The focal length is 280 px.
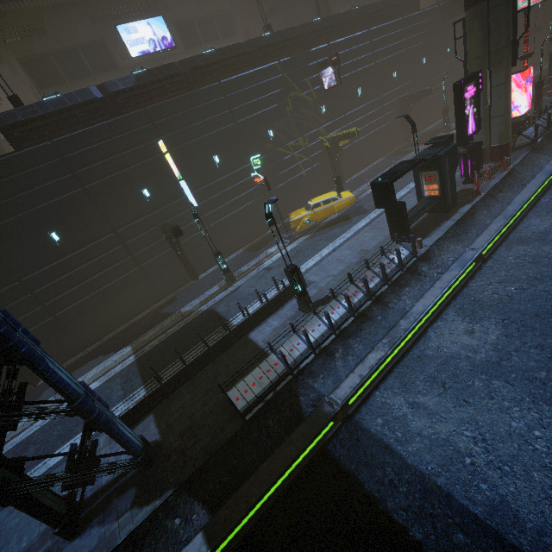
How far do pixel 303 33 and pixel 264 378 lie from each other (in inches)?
1148

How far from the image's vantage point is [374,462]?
8039 mm

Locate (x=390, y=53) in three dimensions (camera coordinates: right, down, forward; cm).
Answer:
(1221, -2382, 2948)

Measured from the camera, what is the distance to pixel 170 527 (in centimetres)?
821

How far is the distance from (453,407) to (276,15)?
44271 mm

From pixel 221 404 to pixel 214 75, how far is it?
74.6 ft

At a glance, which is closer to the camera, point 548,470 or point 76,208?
point 548,470

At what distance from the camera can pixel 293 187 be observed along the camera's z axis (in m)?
26.4

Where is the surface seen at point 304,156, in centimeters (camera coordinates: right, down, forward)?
(273, -1129, 2609)

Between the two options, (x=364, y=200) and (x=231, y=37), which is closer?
(x=364, y=200)

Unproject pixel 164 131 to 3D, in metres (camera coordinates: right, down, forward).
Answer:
(-7.76, -10.04, 19.19)

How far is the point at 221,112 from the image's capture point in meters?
21.2

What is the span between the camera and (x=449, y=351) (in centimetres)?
1003

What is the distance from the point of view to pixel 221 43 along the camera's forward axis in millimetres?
34000

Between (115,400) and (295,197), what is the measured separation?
2136cm

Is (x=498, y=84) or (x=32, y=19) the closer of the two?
(x=498, y=84)

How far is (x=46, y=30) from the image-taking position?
27.6 m

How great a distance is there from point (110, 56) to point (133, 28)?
12.4ft

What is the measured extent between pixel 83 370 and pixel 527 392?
69.6ft

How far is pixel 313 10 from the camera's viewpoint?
2864cm

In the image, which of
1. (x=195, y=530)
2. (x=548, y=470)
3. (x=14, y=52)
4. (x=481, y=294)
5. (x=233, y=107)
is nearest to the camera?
(x=548, y=470)

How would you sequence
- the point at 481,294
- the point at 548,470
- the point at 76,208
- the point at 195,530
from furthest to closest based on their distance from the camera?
the point at 76,208, the point at 481,294, the point at 195,530, the point at 548,470

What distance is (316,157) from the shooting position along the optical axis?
26.8m
